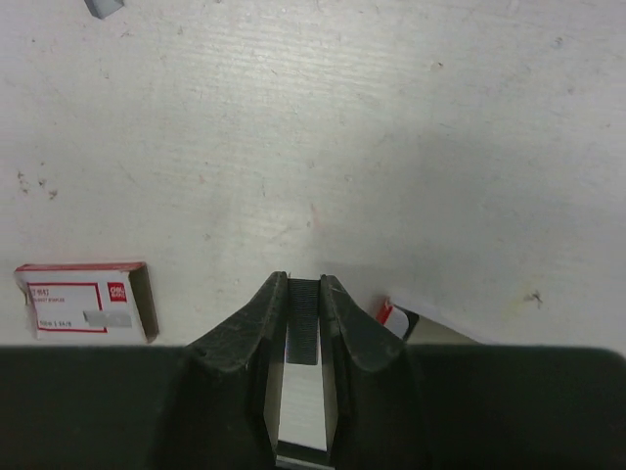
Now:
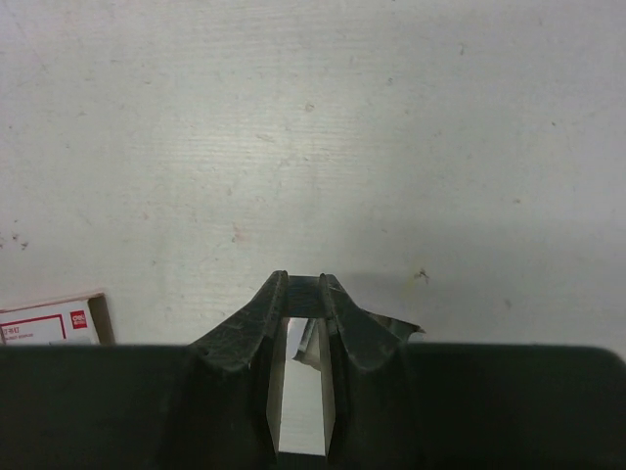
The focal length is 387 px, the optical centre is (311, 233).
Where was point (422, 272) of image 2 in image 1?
[535, 295]
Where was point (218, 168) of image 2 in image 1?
[301, 132]
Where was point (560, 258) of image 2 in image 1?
out of view
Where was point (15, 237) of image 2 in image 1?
[41, 183]
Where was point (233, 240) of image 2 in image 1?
[308, 224]
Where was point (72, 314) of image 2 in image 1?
[110, 285]
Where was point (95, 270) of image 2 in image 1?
[136, 235]
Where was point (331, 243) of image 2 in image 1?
[430, 244]
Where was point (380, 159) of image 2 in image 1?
[518, 148]
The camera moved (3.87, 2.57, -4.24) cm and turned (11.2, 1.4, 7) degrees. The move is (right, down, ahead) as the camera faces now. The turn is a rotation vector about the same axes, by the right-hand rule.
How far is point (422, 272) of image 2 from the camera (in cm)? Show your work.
Same point in image 1: (535, 295)
Lens distortion: small
Corrected for the turn = (535, 295) rotated by (-11.2, -1.4, -7) degrees = (543, 346)
Shift in x = 543 - 422 = 121 px
Pixels from centre = 543 - 311 = 232 px
Depth = (focal length * move right - pixels from centre * move ahead) / shift = (387 * 3.87 - 232 * (-4.24)) / 121 = (1497.69 - (-983.68)) / 121 = 2481.37 / 121 = 20.5 cm
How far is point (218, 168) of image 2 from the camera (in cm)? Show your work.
Same point in image 1: (301, 132)
Lens distortion: small
Corrected for the turn = (301, 132) rotated by (-11.2, -1.4, -7) degrees = (285, 212)
Shift in x = 285 - 218 = 67 px
Pixels from centre = 285 - 311 = -26 px
Depth = (focal length * move right - pixels from centre * move ahead) / shift = (387 * 3.87 - (-26) * (-4.24)) / 67 = (1497.69 - 110.24) / 67 = 1387.45 / 67 = 20.7 cm
